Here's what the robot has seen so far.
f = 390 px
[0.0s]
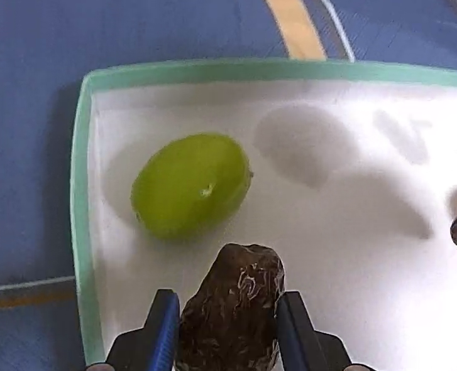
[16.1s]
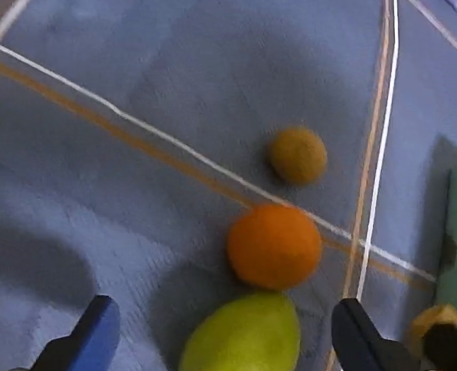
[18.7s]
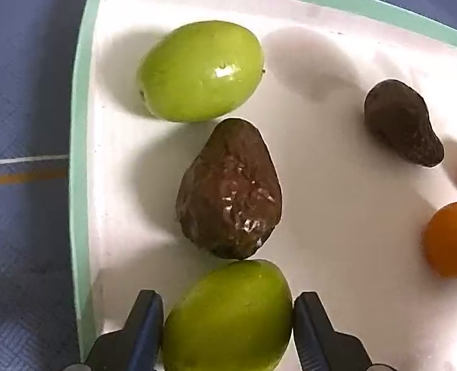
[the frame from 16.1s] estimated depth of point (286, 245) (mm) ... 134
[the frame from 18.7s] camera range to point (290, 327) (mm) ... 114
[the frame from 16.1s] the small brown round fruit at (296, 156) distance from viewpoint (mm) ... 160
